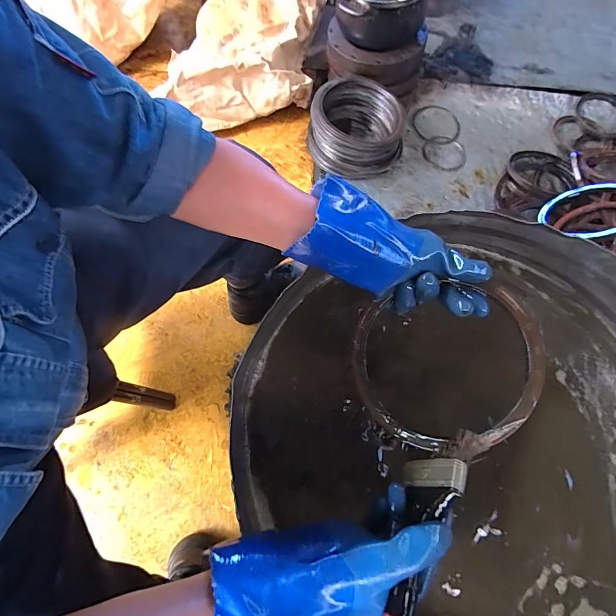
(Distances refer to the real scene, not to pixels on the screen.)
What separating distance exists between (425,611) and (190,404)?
1.788 ft

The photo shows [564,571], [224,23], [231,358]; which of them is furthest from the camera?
[224,23]

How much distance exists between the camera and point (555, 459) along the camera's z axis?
0.471 meters

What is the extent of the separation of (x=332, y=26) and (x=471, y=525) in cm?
109.2

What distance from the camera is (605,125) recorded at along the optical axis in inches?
40.47

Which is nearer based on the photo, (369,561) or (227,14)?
(369,561)

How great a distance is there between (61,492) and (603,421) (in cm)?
67.6

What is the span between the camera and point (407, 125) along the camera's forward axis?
3.236ft

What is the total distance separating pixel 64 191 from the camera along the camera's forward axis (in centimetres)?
28.0

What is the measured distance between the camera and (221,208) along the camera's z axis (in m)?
0.354

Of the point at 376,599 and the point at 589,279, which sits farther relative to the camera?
the point at 589,279

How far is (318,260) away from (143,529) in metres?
0.661

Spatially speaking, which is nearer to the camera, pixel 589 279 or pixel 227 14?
pixel 589 279

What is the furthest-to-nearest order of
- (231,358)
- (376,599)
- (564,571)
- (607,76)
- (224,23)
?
(607,76) > (224,23) > (231,358) > (564,571) > (376,599)

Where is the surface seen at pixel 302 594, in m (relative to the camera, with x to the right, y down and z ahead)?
(-0.004, 0.225, 0.284)

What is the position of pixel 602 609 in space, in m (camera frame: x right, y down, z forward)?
(0.334, 0.342, 0.410)

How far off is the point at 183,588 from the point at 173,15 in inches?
62.50

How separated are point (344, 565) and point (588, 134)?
1277 millimetres

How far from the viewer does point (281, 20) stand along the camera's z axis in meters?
0.925

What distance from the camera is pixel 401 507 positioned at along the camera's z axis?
36.0cm

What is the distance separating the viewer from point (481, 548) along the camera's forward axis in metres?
0.432

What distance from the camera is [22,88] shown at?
0.663 feet

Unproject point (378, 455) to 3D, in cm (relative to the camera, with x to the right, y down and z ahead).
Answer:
(9.0, 18.7, 46.0)
